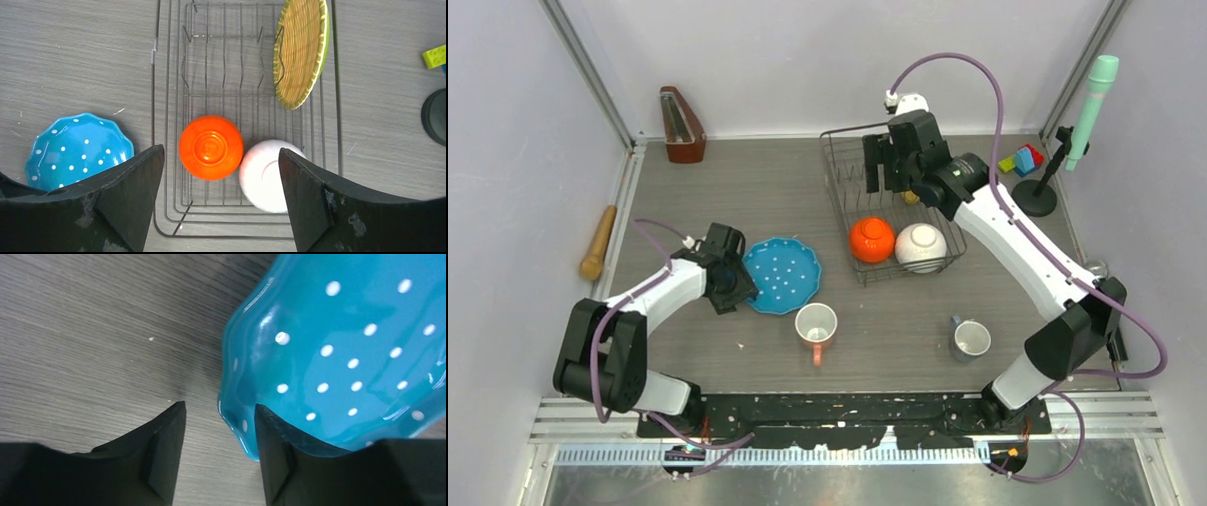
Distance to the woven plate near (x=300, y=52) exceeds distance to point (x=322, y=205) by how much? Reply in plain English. Subtracting the depth of point (x=322, y=205) from that of the woven plate near (x=300, y=52) gives 22.7 centimetres.
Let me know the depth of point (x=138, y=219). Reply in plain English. Point (x=138, y=219) appears at a camera distance of 10.9 centimetres.
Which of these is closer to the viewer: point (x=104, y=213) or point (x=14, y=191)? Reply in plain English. Of point (x=104, y=213) and point (x=14, y=191), the camera is closer to point (x=104, y=213).
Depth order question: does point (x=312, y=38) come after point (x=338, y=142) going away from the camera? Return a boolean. False
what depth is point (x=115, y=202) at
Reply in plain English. From the lens, point (x=115, y=202) is about 8.6 centimetres away.
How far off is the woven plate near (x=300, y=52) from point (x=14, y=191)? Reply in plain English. In the real scene, point (x=14, y=191) and the woven plate near (x=300, y=52) are separated by 46.3 centimetres, point to point.
